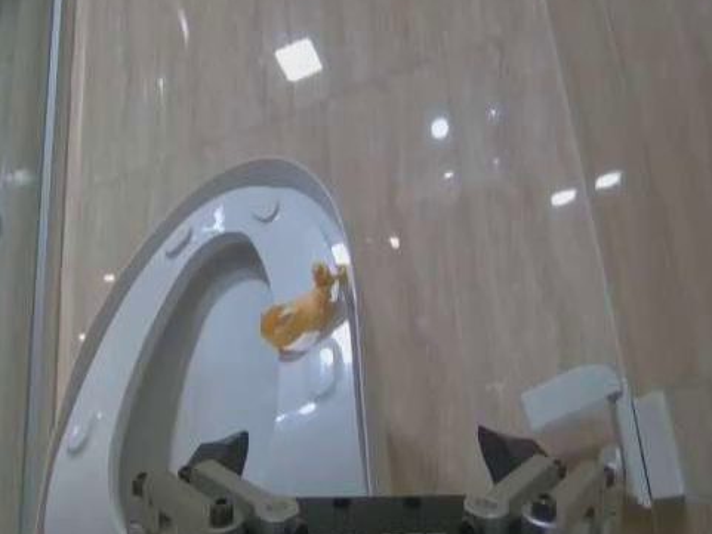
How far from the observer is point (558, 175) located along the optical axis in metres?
0.70

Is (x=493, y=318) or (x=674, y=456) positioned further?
(x=493, y=318)

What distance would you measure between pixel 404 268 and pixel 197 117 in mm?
568

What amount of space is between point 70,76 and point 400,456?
107.0 centimetres

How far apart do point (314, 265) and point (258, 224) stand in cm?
11.0

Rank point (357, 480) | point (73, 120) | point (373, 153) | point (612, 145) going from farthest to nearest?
point (73, 120) → point (373, 153) → point (612, 145) → point (357, 480)

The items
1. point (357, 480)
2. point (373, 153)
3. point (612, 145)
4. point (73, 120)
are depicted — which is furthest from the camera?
point (73, 120)

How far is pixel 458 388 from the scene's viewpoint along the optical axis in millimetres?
694

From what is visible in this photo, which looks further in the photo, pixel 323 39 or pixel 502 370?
pixel 323 39

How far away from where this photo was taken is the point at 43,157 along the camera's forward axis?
3.645 feet

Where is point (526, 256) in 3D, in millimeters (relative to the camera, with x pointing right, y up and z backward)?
(237, 11, -678)

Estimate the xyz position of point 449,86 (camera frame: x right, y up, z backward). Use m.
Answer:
(0.152, 0.223, -0.808)

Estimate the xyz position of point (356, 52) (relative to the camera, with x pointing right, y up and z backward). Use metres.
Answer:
(-0.002, 0.313, -0.954)

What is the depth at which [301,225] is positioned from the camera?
553mm

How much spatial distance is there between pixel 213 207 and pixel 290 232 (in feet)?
0.48

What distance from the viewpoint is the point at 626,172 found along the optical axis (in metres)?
0.51

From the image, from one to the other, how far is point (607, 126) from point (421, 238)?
28.3cm

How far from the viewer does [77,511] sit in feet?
1.57

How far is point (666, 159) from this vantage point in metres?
0.41

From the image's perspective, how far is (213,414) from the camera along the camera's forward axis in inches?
21.66

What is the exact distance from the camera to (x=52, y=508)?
19.48 inches

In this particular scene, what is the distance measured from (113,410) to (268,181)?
27.6 centimetres
